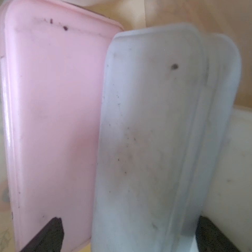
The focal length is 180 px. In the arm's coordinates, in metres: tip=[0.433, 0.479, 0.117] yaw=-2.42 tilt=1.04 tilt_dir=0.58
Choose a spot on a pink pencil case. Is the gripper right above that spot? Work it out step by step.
Pink pencil case: at (51, 107)
Going straight down, the gripper lands at: (148, 217)
Offset right in the picture ~ -0.061 m
Offset up in the picture ~ 0.052 m
Picture right, in the arm's axes = (cos(yaw), sin(yaw)) = (cos(-2.42), sin(-2.42)) = (-0.751, -0.661)
Picture up, in the arm's axes = (-sin(yaw), cos(yaw)) = (0.661, -0.751)
Move = offset right * picture right + offset up * picture up = -0.061 * (-0.751, -0.661) + 0.052 * (0.661, -0.751) = (0.080, 0.001) m
Target = tip + move = (0.433, 0.479) + (0.080, 0.001) = (0.513, 0.480) m
Distance to move = sqrt(0.080**2 + 0.001**2) = 0.080 m
Lined up (within 0.02 m)? 0.080 >= 0.02, so no
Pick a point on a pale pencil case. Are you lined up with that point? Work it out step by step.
Pale pencil case: at (152, 120)
Going straight down, the gripper lands at: (148, 217)
Offset right in the picture ~ -0.008 m, ignoring height (the point only appears right of the landing spot because of the viewpoint)
Offset up in the picture ~ 0.051 m
Picture right, in the arm's axes = (cos(yaw), sin(yaw)) = (cos(-2.42), sin(-2.42)) = (-0.751, -0.661)
Picture up, in the arm's axes = (-sin(yaw), cos(yaw)) = (0.661, -0.751)
Move = offset right * picture right + offset up * picture up = -0.008 * (-0.751, -0.661) + 0.051 * (0.661, -0.751) = (0.040, -0.033) m
Target = tip + move = (0.433, 0.479) + (0.040, -0.033) = (0.473, 0.446) m
Distance to move = sqrt(0.040**2 + (-0.033)**2) = 0.052 m
Lined up (within 0.02 m)? 0.052 >= 0.02, so no
